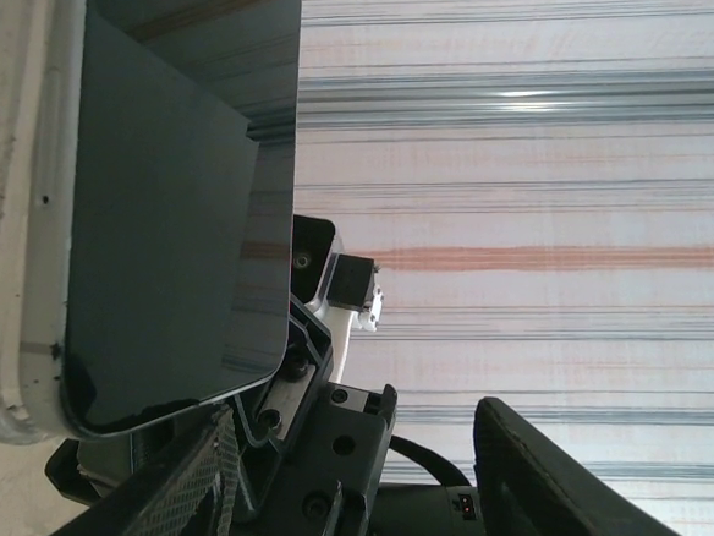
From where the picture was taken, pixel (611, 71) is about 70.2 centimeters away.
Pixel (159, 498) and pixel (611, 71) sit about 81.9 centimeters from each other.
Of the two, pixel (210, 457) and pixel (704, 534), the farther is pixel (704, 534).
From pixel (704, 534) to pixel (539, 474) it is 78.6 centimeters.
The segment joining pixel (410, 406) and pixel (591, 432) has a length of 25.4 centimeters.
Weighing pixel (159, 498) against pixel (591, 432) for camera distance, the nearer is pixel (159, 498).
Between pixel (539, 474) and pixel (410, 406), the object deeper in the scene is pixel (410, 406).
